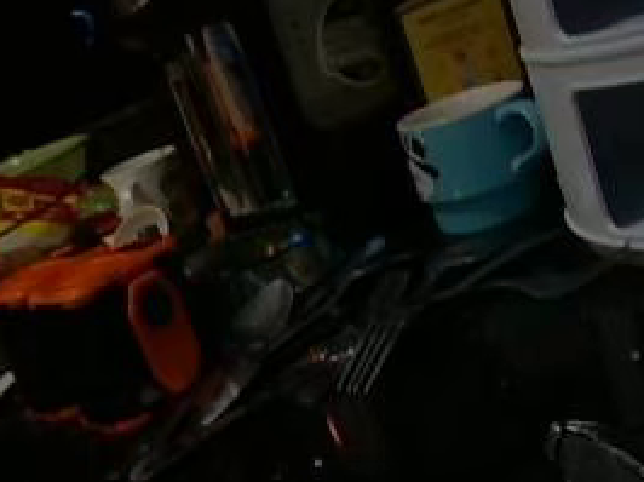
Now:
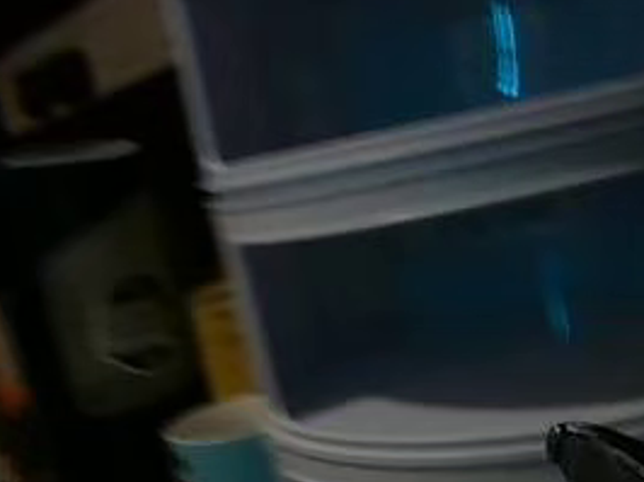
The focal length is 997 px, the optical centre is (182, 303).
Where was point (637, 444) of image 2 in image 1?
on the gripper
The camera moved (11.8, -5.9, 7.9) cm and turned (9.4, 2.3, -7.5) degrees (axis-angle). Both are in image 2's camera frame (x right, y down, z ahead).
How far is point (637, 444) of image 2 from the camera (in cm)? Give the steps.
Same point in image 1: it moves with the camera, so can't triangulate
Depth by eye ≈ 10.2 cm
